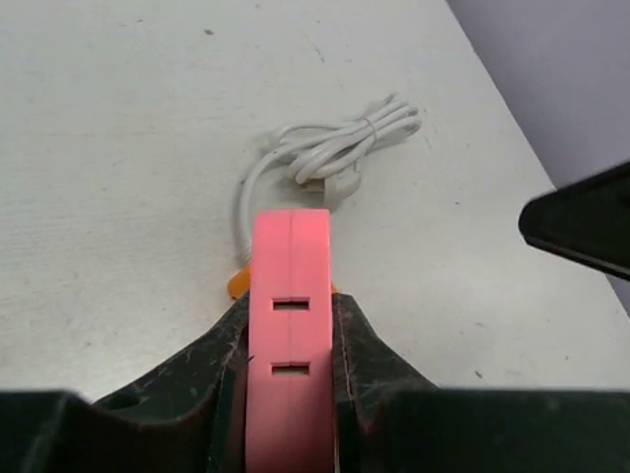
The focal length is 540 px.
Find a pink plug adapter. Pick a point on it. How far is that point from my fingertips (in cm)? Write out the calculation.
Where the fingertips would meet: at (301, 306), depth ≈ 14.9 cm
Pink plug adapter: at (290, 350), depth ≈ 10.2 cm
Forward = object depth - fingertip depth = 10.2 - 14.9 = -4.7 cm
Right of the fingertips ≈ 0.0 cm
Down from the fingertips ≈ 0.3 cm
Straight-line distance = sqrt(forward^2 + right^2 + down^2) = sqrt((-4.7)^2 + 0.0^2 + 0.3^2) = 4.7 cm
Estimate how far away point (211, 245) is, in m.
0.346
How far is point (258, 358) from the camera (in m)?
0.101
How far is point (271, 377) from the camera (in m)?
0.090
